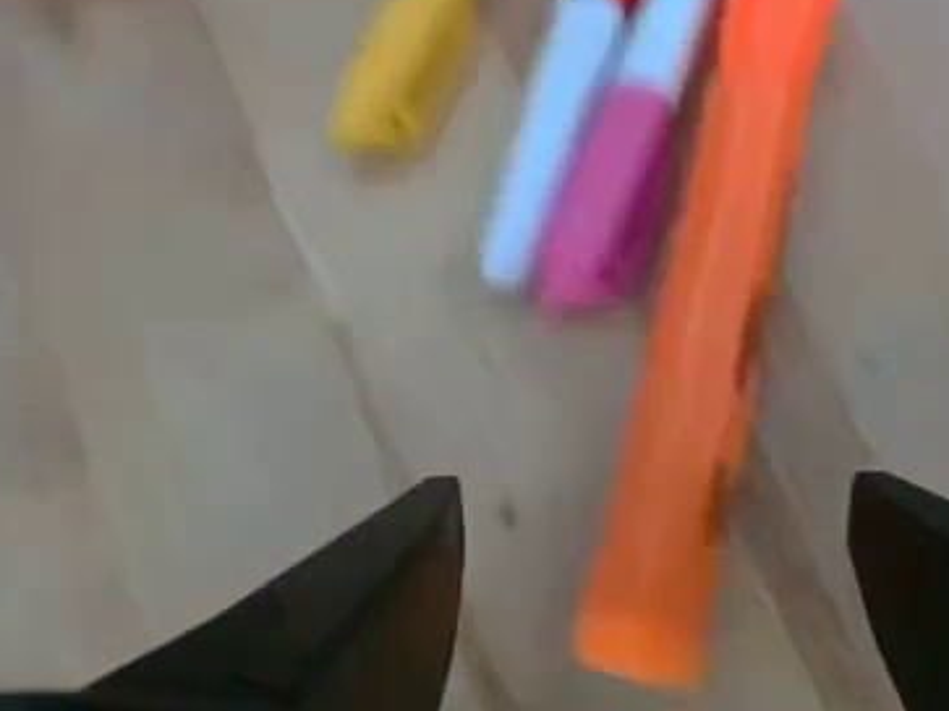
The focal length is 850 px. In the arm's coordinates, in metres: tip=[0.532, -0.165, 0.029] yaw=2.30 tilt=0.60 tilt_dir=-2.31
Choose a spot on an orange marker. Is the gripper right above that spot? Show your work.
Orange marker: at (717, 299)
Going straight down, the gripper lands at: (646, 506)
Gap right in the picture ≈ 0.010 m
Gap up in the picture ≈ 0.028 m
Picture right, in the arm's axes = (cos(yaw), sin(yaw)) = (cos(2.30), sin(2.30)) = (-0.666, 0.746)
Picture up, in the arm's axes = (-sin(yaw), cos(yaw)) = (-0.746, -0.666)
Move = gap right × picture right + gap up × picture up = 0.010 × (-0.666, 0.746) + 0.028 × (-0.746, -0.666) = (-0.028, -0.011) m
Target = tip + move = (0.532, -0.165) + (-0.028, -0.011) = (0.504, -0.176) m
Distance to move = √((-0.028)² + (-0.011)²) = 0.030 m
Lined up (within 0.02 m)? 0.030 ≥ 0.02, so no
